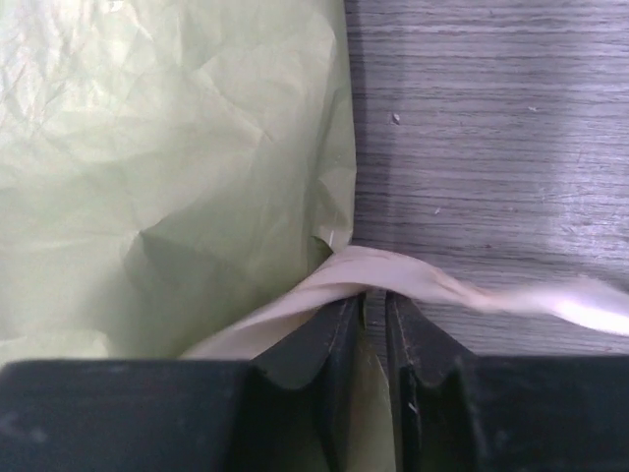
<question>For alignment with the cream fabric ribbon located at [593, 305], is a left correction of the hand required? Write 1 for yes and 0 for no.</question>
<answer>0</answer>
